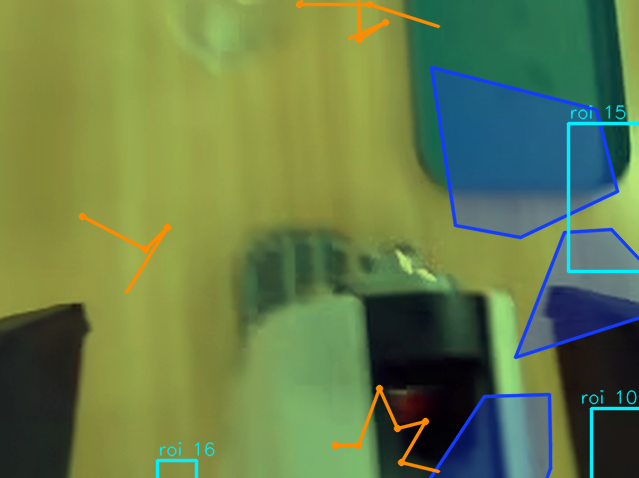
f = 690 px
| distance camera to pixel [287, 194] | 47.3 cm |
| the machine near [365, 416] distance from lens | 23.3 cm |
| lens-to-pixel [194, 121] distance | 46.9 cm |
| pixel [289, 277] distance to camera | 43.3 cm |
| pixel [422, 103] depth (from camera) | 50.7 cm |
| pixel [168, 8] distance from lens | 48.2 cm |
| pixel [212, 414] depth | 42.6 cm |
